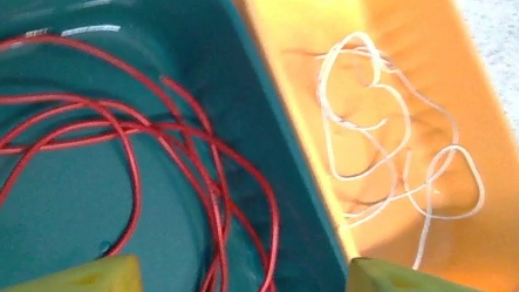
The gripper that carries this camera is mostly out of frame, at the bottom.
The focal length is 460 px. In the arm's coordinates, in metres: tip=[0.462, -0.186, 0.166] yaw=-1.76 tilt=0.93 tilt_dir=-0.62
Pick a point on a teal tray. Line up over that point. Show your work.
Teal tray: at (295, 185)
Spot straight below the gripper: (94, 276)
Gap right in the picture: about 0.075 m
Gap up in the picture: about 0.041 m
Picture right, in the arm's axes = (cos(yaw), sin(yaw)) = (cos(-1.76), sin(-1.76)) = (-0.188, -0.982)
Picture up, in the arm's axes = (-sin(yaw), cos(yaw)) = (0.982, -0.188)
Move = gap right * picture right + gap up * picture up = 0.075 * (-0.188, -0.982) + 0.041 * (0.982, -0.188) = (0.026, -0.081) m
Goal = tip + move = (0.462, -0.186) + (0.026, -0.081) = (0.488, -0.267) m
Length of the move = sqrt(0.026^2 + (-0.081)^2) = 0.085 m
Lined up to begin with (within 0.02 m)? 0.085 >= 0.02, so no
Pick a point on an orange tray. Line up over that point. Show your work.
Orange tray: at (471, 103)
Spot straight below the gripper: (94, 276)
Gap right in the picture: about 0.221 m
Gap up in the picture: about 0.110 m
Picture right, in the arm's axes = (cos(yaw), sin(yaw)) = (cos(-1.76), sin(-1.76)) = (-0.188, -0.982)
Picture up, in the arm's axes = (-sin(yaw), cos(yaw)) = (0.982, -0.188)
Move = gap right * picture right + gap up * picture up = 0.221 * (-0.188, -0.982) + 0.110 * (0.982, -0.188) = (0.066, -0.238) m
Goal = tip + move = (0.462, -0.186) + (0.066, -0.238) = (0.528, -0.424) m
Length of the move = sqrt(0.066^2 + (-0.238)^2) = 0.247 m
Lined up to begin with (within 0.02 m)? 0.247 >= 0.02, so no
